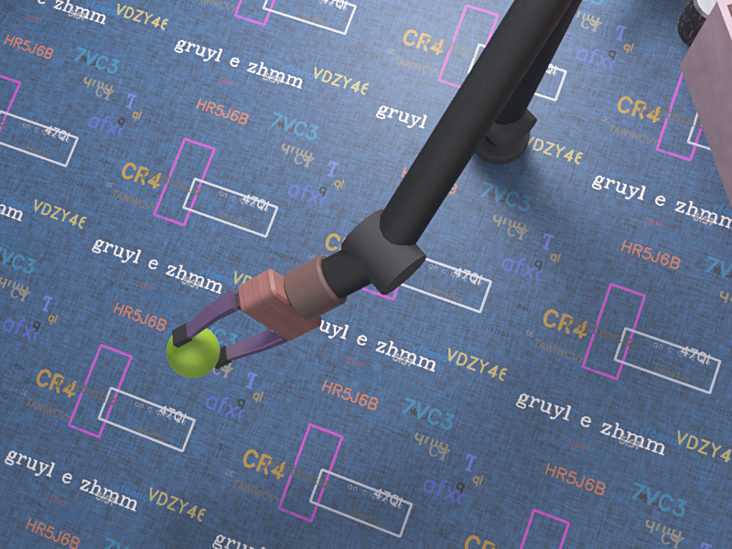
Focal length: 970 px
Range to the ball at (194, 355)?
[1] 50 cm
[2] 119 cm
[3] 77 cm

2

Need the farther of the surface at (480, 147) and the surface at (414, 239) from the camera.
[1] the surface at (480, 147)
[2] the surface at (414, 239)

1

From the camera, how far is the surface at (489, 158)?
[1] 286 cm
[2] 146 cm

2

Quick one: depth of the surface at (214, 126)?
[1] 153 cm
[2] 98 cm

1

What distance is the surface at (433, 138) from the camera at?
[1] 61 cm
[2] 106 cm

2

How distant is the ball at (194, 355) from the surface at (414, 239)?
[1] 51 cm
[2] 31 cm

2

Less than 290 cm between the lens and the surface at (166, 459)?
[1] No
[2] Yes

2

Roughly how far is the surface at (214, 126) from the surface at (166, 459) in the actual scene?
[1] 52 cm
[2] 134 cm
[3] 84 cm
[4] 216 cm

1

